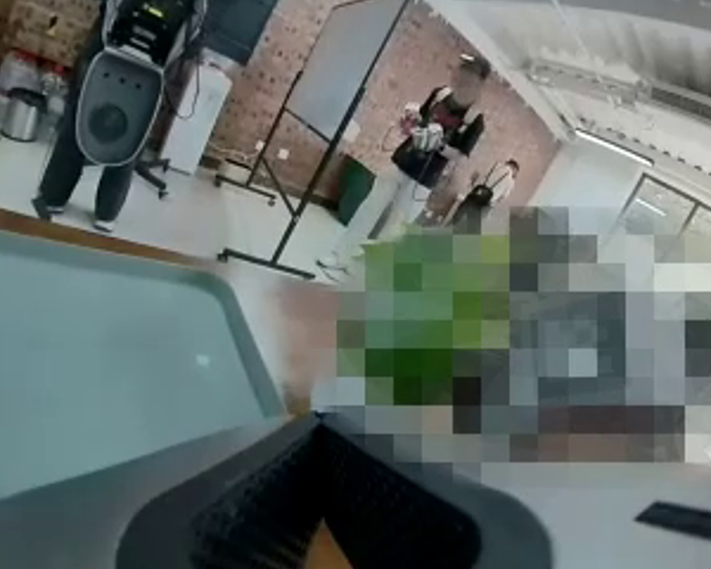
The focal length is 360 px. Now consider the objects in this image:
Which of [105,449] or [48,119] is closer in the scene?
[105,449]

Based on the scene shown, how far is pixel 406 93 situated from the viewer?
360.7 cm

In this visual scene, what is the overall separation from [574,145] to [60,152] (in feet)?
22.488

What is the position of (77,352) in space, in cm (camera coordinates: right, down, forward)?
(-20.3, 5.7, 22.2)

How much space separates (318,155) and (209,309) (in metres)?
3.465

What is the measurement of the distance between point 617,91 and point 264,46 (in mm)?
3748

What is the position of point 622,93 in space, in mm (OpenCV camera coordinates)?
(2946, -1938, 3078)

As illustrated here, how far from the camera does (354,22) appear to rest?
1866mm

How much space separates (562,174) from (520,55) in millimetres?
2339

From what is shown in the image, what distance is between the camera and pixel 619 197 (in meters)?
4.968

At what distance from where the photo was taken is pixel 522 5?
105.93 inches

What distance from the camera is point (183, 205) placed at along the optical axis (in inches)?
84.88

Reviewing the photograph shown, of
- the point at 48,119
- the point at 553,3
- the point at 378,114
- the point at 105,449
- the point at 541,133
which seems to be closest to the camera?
the point at 105,449

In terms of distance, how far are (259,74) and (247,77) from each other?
0.115m

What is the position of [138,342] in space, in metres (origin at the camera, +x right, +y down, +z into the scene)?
(-0.178, 0.053, 0.268)

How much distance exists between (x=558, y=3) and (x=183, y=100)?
3206mm

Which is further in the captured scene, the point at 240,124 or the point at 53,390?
the point at 240,124

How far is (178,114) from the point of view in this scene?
7.462 feet

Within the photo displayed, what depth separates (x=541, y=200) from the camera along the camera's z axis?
583.6cm

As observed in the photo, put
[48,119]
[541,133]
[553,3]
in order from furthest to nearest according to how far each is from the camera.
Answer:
[541,133], [553,3], [48,119]

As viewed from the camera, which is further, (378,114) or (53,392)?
(378,114)

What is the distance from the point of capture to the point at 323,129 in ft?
5.973

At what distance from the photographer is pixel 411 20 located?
122.39 inches
